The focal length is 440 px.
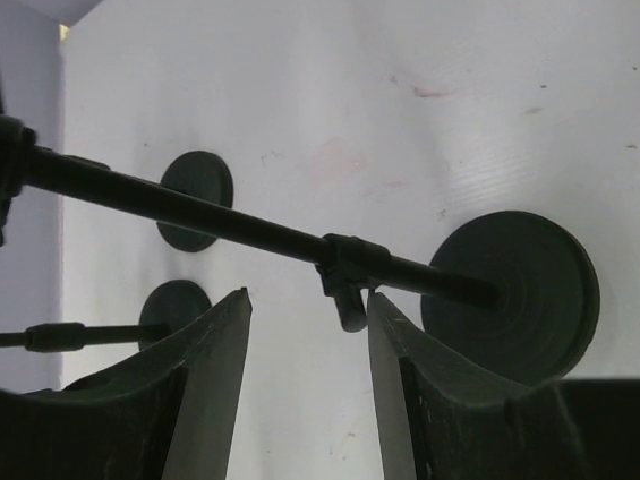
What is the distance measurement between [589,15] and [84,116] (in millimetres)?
634

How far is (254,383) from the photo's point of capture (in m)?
0.413

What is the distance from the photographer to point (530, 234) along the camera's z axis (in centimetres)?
27.8

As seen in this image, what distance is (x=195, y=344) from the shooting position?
98 millimetres

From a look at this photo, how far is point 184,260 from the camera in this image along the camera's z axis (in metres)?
0.488

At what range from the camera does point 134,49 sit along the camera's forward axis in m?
0.599

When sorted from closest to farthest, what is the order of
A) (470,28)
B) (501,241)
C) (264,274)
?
1. (501,241)
2. (470,28)
3. (264,274)

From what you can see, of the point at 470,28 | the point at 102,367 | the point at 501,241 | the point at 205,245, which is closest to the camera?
the point at 501,241

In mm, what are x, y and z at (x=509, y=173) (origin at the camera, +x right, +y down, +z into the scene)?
(134, -47, 312)

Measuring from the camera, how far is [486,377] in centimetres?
7.8

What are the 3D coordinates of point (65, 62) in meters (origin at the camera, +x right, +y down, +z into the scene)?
(-0.402, -0.279, 0.705)

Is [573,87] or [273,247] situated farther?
[573,87]

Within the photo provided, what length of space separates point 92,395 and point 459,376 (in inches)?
2.37

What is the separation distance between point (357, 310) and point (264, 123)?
307 millimetres

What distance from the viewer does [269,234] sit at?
17.3 centimetres

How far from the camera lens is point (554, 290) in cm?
26.4

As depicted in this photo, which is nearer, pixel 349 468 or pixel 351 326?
pixel 351 326

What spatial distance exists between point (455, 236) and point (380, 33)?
198 millimetres

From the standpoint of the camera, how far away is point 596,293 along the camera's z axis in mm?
265

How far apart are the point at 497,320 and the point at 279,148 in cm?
25.8

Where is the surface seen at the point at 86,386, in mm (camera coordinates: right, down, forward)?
(-39, 24, 74)

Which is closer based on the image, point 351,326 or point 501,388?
point 501,388

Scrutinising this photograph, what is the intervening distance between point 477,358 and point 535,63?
21.0 centimetres
